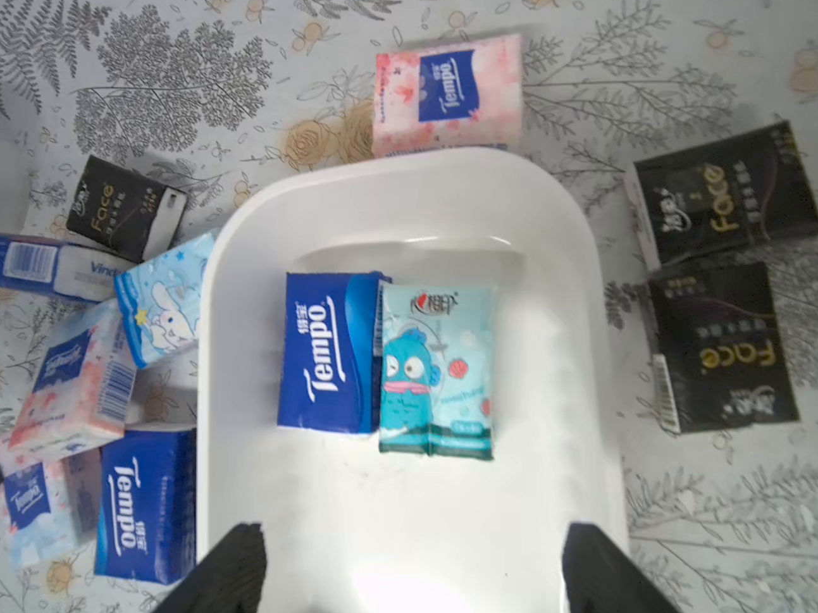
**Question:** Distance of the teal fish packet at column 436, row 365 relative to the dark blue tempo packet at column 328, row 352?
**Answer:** The Euclidean distance from the dark blue tempo packet at column 328, row 352 to the teal fish packet at column 436, row 365 measures 52 mm.

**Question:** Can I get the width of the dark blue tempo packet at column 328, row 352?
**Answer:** The estimated width of the dark blue tempo packet at column 328, row 352 is 47 mm.

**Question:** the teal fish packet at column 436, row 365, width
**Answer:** Side to side, the width of the teal fish packet at column 436, row 365 is about 48 mm.

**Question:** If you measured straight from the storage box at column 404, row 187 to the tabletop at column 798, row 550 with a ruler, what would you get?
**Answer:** In the real scene, the storage box and the tabletop are separated by 222 mm, point to point.

